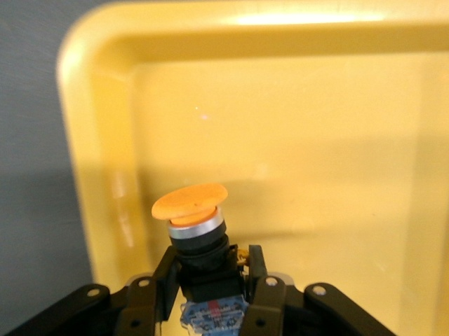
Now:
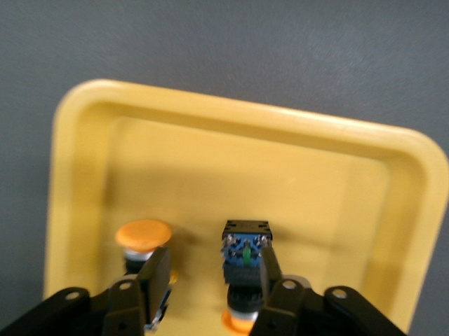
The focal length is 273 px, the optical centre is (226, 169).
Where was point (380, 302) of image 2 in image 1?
out of view
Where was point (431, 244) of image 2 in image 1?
out of view
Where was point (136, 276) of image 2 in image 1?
on the gripper
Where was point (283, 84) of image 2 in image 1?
out of view
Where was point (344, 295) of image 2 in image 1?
on the gripper
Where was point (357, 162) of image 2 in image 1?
[432, 60]
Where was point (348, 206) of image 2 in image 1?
[428, 115]
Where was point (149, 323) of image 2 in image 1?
on the gripper
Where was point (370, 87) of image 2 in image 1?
out of view
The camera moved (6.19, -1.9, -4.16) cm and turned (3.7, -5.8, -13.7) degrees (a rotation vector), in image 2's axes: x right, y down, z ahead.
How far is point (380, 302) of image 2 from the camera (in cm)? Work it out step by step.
In image 1: out of view, so can't triangulate
Depth by eye ≈ 19.8 cm
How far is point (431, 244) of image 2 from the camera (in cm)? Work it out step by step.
In image 1: out of view, so can't triangulate
Depth by eye ≈ 17.8 cm
